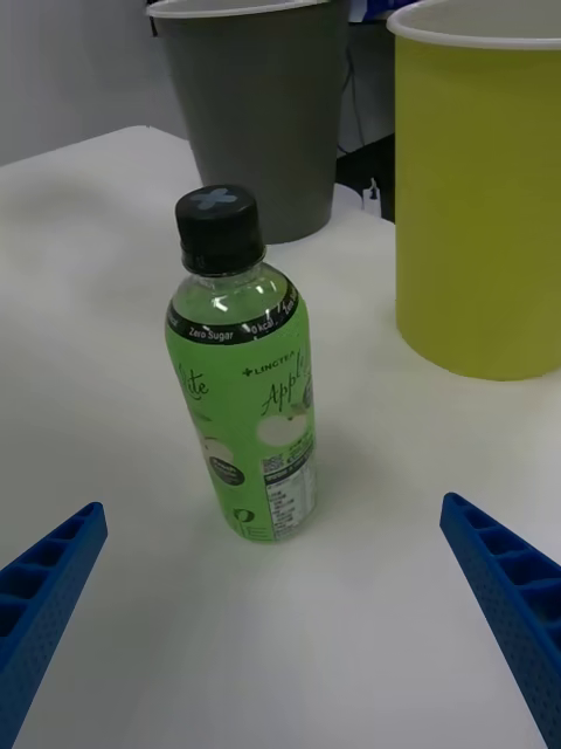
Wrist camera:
the bottle seen at <244, 386> measured width:
6 centimetres
